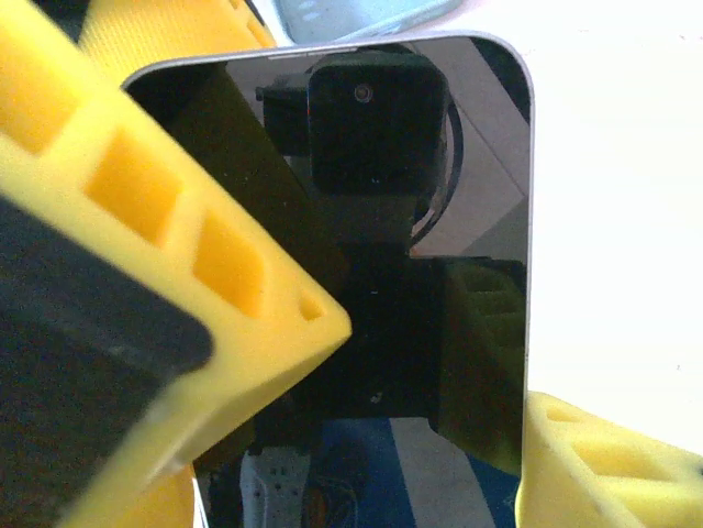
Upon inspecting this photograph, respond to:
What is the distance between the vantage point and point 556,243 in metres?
0.161

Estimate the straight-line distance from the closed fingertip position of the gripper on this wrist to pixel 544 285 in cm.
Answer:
10.4

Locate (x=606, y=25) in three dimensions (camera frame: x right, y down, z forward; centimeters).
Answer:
(9.3, -8.6, 15.4)

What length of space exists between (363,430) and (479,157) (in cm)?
5.5

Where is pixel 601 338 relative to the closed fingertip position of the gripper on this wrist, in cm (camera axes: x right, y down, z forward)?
(9.4, -0.6, 6.8)

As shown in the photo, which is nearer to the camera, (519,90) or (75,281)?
(75,281)

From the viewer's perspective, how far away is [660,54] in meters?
0.152

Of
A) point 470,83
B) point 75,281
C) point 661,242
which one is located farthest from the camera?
point 661,242

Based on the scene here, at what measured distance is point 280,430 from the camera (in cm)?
8.5

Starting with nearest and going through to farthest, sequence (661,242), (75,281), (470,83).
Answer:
(75,281)
(470,83)
(661,242)

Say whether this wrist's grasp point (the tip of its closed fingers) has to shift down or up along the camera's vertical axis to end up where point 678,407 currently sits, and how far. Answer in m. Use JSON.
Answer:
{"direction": "down", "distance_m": 0.020}

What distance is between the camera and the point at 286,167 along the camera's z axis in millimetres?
73

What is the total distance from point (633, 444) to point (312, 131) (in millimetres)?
74

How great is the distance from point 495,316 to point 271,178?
47 mm

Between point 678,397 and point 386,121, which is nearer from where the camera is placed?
point 386,121

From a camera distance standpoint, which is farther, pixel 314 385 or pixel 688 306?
pixel 688 306

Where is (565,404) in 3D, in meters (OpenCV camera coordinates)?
(0.043, 0.028, 0.086)

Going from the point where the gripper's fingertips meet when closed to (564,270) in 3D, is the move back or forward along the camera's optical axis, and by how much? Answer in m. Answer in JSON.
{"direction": "forward", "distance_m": 0.068}

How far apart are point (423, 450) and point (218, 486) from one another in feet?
0.141

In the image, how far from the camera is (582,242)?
0.526 ft

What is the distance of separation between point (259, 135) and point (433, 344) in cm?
4.8

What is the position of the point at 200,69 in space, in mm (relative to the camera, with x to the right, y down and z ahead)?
(-24, -31, 69)

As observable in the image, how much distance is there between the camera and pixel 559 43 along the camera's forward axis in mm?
156

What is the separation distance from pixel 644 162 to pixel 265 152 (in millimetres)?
148

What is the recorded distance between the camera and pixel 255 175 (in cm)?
7.4

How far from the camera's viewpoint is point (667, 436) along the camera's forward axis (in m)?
0.162

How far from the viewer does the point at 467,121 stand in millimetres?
70
